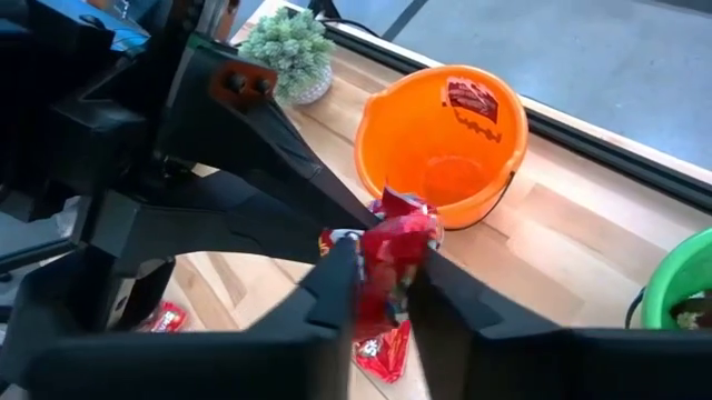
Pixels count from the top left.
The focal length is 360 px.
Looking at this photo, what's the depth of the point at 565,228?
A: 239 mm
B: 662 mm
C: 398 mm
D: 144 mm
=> C
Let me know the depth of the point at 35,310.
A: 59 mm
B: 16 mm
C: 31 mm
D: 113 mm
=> D
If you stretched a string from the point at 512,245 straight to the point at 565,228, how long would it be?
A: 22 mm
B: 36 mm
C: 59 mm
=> C
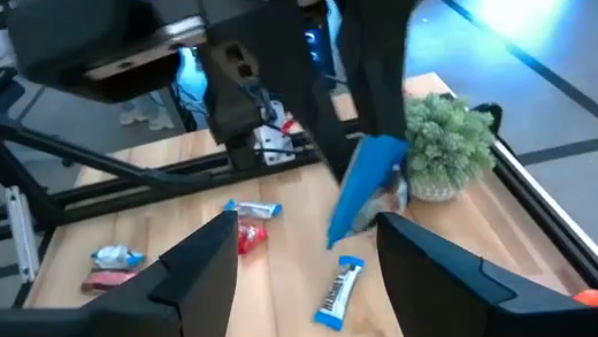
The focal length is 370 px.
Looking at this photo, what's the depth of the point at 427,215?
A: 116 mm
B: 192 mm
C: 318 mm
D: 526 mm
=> D
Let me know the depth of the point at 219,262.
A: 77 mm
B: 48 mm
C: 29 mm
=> A
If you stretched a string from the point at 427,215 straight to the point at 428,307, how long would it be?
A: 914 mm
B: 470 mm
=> B
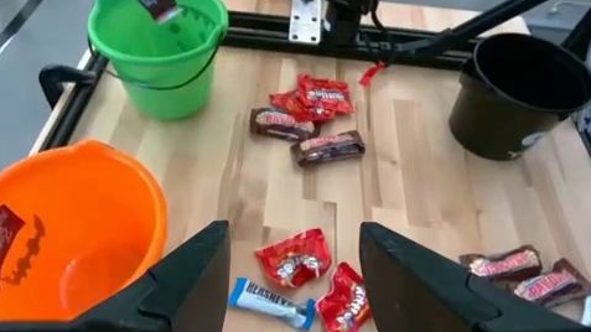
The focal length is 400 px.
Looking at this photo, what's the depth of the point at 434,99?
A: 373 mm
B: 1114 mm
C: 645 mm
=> C
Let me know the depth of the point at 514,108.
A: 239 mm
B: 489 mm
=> B
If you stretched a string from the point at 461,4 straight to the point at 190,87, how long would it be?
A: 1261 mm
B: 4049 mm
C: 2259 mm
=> C
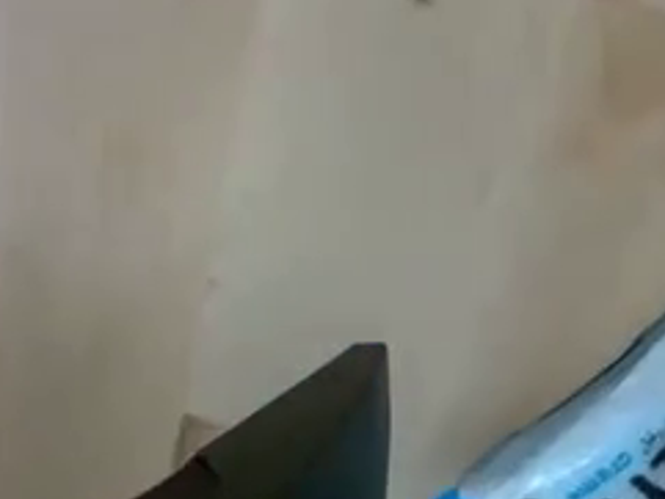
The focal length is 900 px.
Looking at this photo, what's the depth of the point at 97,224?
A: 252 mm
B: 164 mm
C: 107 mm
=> B
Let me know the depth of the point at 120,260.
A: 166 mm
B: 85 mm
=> A
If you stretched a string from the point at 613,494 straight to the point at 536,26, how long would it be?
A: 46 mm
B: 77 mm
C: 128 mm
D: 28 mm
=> B
